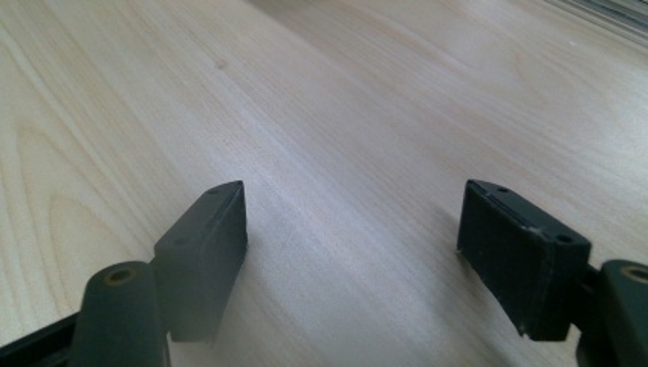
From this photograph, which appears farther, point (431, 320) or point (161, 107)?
point (161, 107)

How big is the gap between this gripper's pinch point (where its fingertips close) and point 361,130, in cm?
3.1

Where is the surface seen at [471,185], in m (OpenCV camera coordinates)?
(0.037, 0.001, 0.083)

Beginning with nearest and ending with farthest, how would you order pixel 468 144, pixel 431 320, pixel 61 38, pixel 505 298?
pixel 505 298, pixel 431 320, pixel 468 144, pixel 61 38

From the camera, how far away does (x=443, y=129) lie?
0.13m

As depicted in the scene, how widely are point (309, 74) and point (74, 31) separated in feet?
0.40

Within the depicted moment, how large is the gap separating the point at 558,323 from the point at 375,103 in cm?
9.6

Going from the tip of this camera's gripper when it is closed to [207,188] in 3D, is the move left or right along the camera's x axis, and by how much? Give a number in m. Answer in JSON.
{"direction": "left", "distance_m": 0.049}

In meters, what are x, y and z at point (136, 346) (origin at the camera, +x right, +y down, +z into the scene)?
(-0.026, 0.022, 0.045)

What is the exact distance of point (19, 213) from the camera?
11.3cm

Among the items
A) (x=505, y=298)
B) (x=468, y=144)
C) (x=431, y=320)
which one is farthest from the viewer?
(x=468, y=144)

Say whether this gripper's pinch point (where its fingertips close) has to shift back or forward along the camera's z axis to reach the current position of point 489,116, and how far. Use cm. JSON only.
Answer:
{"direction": "forward", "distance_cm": 1.8}

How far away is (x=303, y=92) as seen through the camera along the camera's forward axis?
13.9 cm

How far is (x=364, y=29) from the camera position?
15.9cm

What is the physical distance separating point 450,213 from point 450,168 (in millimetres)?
18

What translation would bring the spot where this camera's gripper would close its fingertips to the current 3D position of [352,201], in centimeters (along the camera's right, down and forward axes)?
(0.1, 0.0, 0.1)

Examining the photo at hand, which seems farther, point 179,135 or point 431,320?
point 179,135

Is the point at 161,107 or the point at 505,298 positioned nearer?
the point at 505,298

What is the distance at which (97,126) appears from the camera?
13.2cm

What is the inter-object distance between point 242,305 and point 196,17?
14.4 centimetres

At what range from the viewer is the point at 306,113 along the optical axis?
133mm

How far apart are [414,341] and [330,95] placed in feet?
0.31

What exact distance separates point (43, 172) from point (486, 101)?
172mm

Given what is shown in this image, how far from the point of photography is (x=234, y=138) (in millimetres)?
127

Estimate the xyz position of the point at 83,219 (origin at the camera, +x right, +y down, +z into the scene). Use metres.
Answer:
(-0.081, 0.012, 0.111)

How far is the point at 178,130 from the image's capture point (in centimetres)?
13.0

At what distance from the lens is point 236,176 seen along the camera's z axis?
4.67 inches
